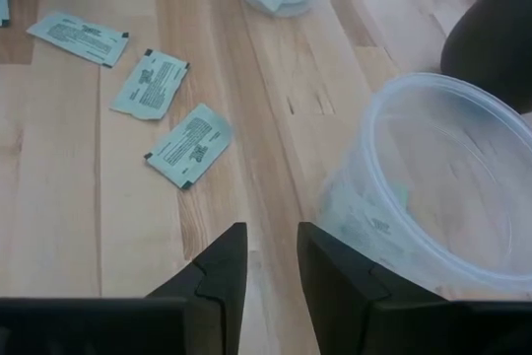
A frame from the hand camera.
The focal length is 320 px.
The forward distance from the fingertips along the tool axis to the green-and-white Stevia sachet at (x=96, y=42) is sixteen centimetres.
The lateral move that lines the hand up with the green-and-white Stevia sachet at (x=96, y=42) is twelve centimetres left.
